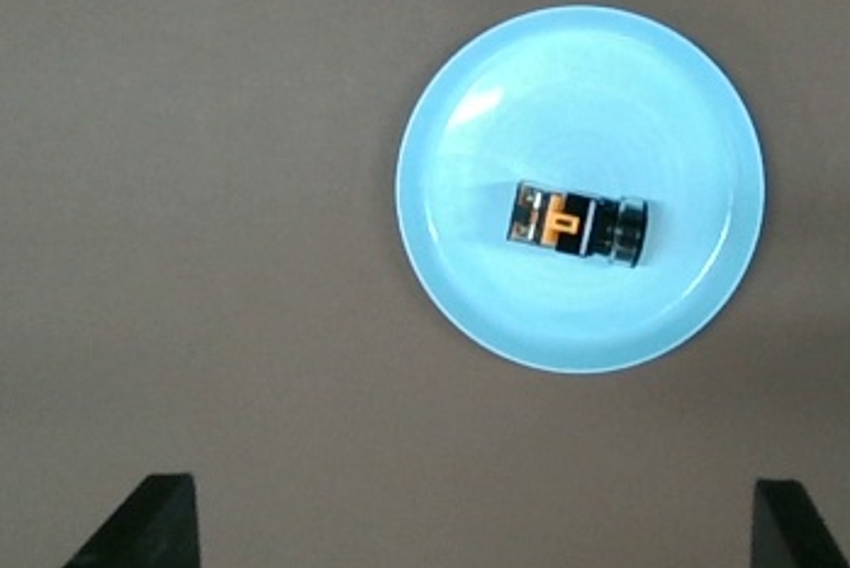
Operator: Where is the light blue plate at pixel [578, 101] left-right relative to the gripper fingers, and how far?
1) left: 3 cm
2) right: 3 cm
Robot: 2
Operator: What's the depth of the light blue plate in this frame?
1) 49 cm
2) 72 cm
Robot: 1
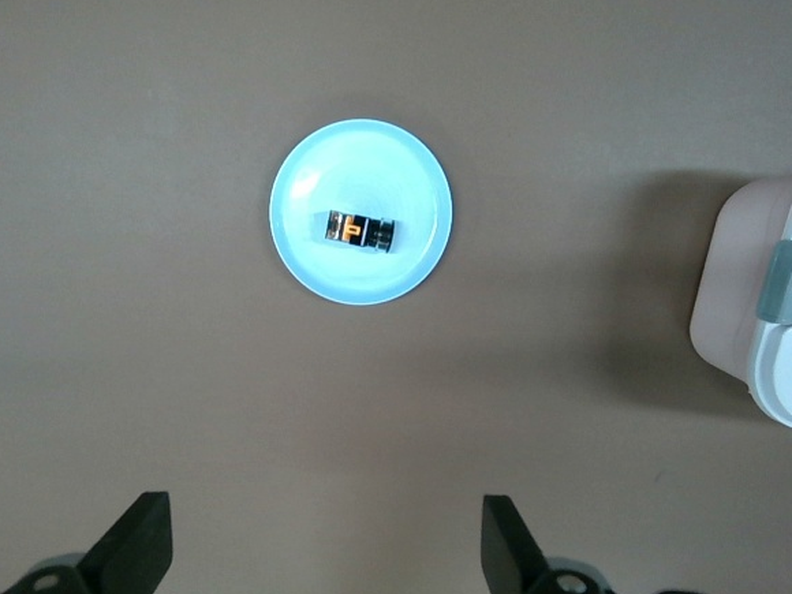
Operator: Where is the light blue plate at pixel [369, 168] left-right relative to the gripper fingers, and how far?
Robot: right: 2 cm
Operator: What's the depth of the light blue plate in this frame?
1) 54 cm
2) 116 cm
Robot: 1
